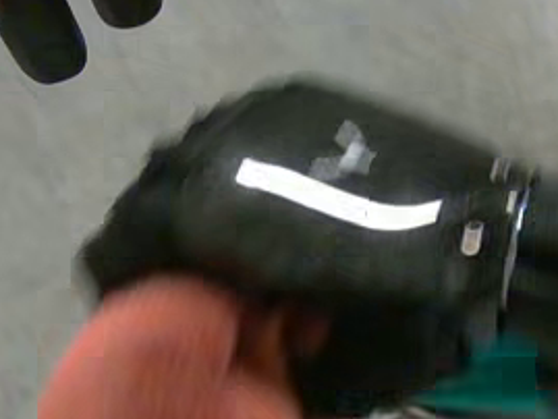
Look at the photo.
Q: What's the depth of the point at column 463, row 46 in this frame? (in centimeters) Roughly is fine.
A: 140
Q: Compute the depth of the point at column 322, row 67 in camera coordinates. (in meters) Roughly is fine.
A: 1.10
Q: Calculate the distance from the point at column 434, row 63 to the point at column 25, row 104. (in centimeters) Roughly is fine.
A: 74
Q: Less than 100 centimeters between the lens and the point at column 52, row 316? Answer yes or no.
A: Yes.
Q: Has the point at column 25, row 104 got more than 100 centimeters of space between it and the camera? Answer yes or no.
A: No.
